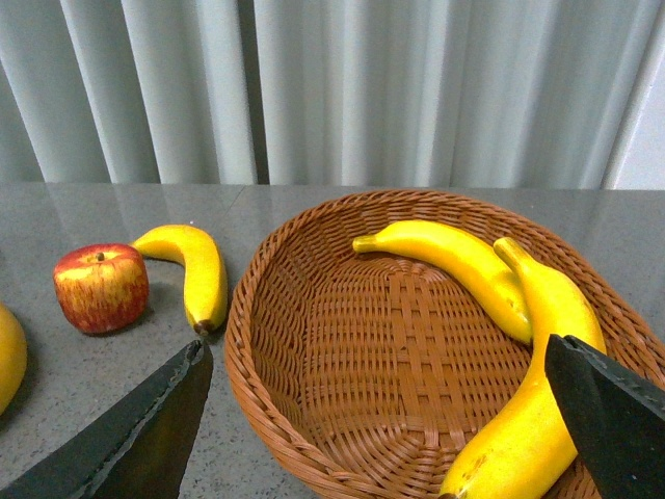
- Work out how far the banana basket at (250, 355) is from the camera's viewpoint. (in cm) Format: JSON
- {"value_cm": 23.3}
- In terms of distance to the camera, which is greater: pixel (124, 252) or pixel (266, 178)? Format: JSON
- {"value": "pixel (266, 178)"}
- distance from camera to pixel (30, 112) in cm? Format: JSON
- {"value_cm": 60.6}
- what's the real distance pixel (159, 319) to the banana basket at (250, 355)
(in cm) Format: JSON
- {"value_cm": 16.5}
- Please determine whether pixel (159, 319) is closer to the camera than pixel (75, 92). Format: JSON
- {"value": true}
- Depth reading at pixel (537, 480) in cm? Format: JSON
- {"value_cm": 18.6}
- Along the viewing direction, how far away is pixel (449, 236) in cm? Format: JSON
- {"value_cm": 38.3}
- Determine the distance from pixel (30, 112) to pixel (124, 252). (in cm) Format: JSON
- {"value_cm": 43.0}
